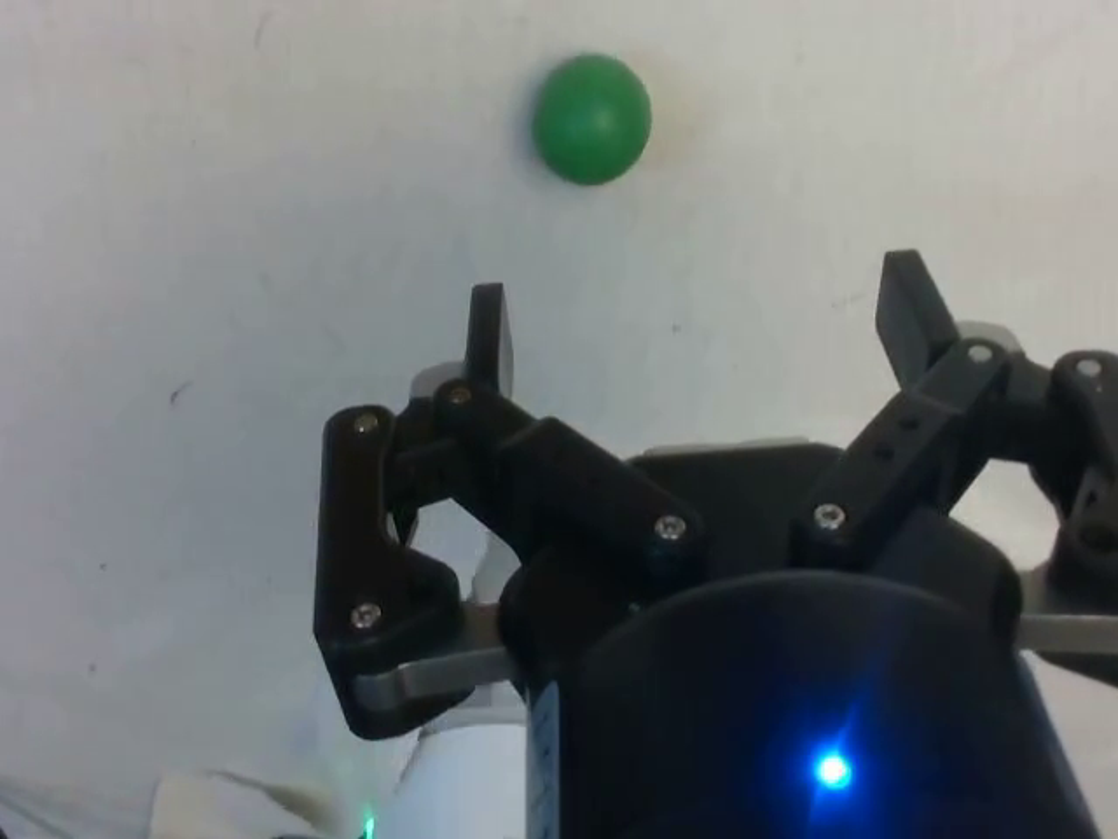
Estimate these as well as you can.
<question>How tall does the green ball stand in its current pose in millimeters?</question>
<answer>41 millimetres</answer>
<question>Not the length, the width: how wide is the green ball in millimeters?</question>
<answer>41 millimetres</answer>
